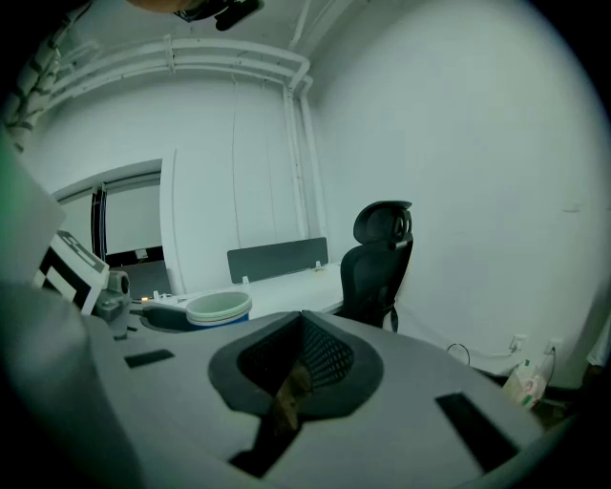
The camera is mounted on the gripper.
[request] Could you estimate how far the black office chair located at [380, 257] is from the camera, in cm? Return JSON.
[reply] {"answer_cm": 54.8}
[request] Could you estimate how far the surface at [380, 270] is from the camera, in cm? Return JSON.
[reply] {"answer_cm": 59.7}
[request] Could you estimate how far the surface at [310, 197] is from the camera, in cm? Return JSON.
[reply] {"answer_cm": 132.9}
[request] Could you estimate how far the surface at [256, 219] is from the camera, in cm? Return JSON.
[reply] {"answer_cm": 111.3}
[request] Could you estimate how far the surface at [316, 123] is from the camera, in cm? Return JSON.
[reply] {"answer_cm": 137.4}
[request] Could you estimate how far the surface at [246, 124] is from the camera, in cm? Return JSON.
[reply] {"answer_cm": 105.2}
